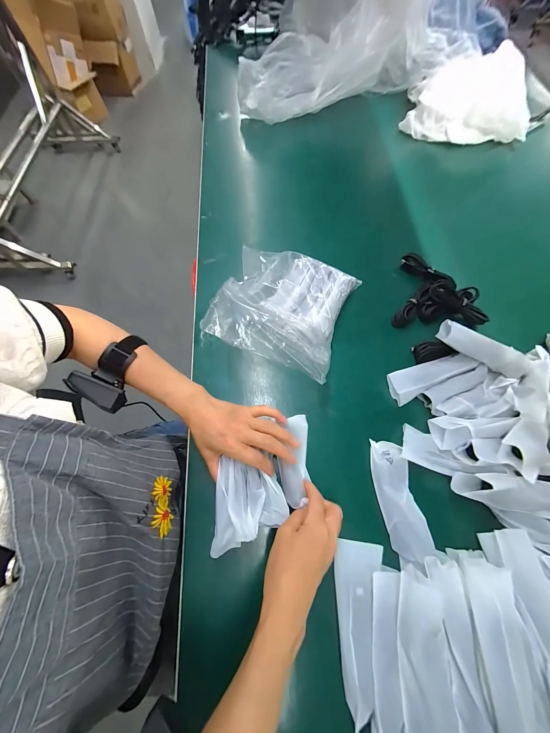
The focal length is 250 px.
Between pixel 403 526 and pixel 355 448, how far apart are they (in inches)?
4.33

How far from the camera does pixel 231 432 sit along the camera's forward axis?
0.325 m

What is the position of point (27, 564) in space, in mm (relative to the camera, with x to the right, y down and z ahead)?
(-155, 125, 159)

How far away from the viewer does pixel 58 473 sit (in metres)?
0.209

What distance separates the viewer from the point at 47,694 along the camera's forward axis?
0.526 feet

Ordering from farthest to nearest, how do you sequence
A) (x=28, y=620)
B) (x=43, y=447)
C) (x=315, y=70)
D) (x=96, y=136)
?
(x=96, y=136)
(x=315, y=70)
(x=43, y=447)
(x=28, y=620)

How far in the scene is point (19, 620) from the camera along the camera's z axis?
0.149 metres

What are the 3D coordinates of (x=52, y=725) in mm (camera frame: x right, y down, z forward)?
(-145, 235, 166)

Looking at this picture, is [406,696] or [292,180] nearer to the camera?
[406,696]

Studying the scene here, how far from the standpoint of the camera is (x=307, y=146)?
0.710 meters

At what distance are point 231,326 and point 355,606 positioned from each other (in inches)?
15.71

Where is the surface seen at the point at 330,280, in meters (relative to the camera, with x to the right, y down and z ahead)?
(0.099, -0.153, 0.451)

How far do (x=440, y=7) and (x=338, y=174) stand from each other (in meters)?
0.406

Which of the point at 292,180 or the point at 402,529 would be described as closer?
the point at 402,529

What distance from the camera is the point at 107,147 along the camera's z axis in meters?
1.903

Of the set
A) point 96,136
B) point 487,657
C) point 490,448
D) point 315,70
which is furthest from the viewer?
point 96,136

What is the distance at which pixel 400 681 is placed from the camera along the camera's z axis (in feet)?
0.865

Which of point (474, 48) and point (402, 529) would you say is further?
point (474, 48)

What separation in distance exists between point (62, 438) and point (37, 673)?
147mm

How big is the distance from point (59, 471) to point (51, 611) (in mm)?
91

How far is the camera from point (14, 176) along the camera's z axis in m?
1.703

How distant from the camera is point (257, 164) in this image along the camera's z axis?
27.96 inches

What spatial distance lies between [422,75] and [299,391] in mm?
932
